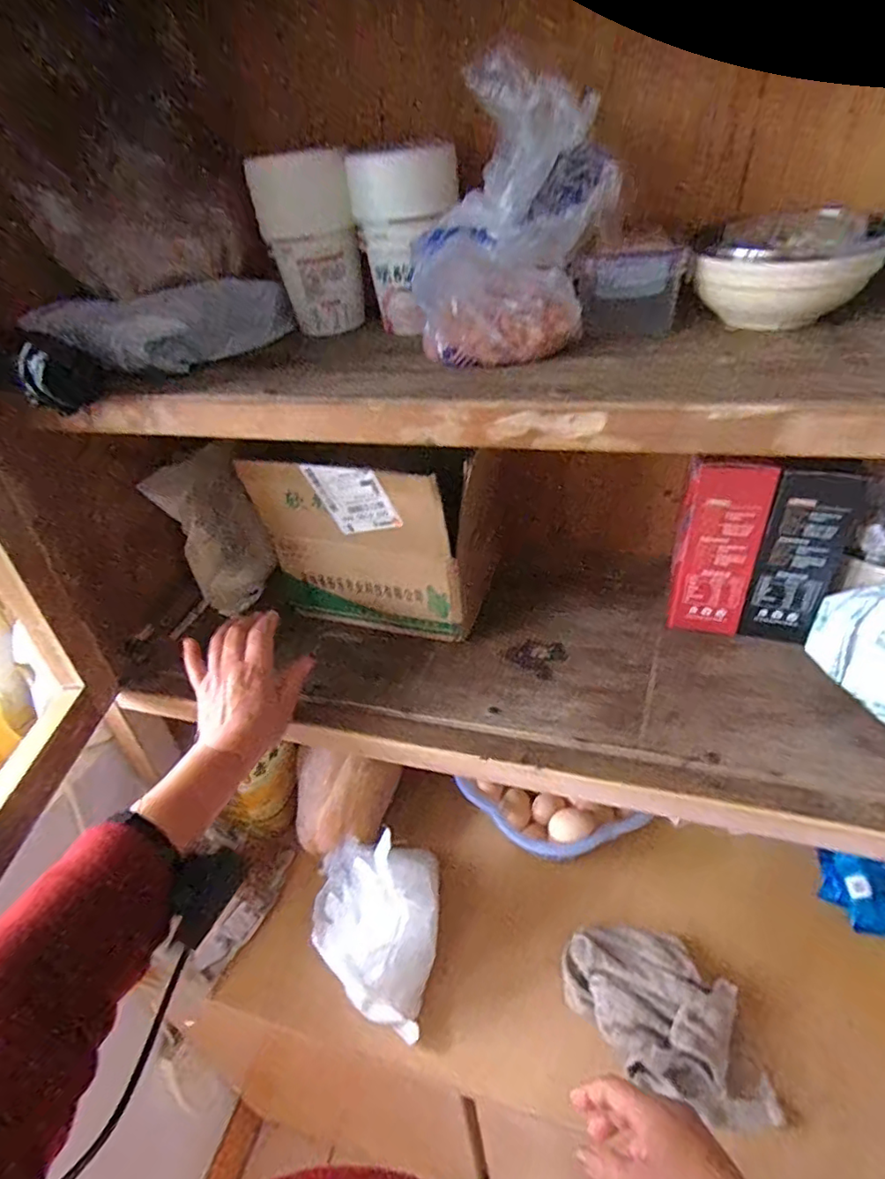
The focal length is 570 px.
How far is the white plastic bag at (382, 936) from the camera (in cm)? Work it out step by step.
Edges: (389, 828), (354, 1006)
True span ≈ 20.6 cm
Span in pixels = √((389 − 354)² + (1006 − 828)²) = 181 px
Depth = focal length × true span ÷ span in pixels = 570 × 20.6 ÷ 181 = 64.9 cm
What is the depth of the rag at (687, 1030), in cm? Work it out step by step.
Edges: (590, 927), (758, 1133)
True span ≈ 27.2 cm
Span in pixels = √((758 − 590)² + (1133 − 927)²) = 266 px
Depth = focal length × true span ÷ span in pixels = 570 × 27.2 ÷ 266 = 58.3 cm
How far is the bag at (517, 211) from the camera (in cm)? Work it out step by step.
Edges: (556, 74), (474, 366)
True span ≈ 23.4 cm
Span in pixels = √((556 − 474)² + (366 − 74)²) = 303 px
Depth = focal length × true span ÷ span in pixels = 570 × 23.4 ÷ 303 = 44.0 cm
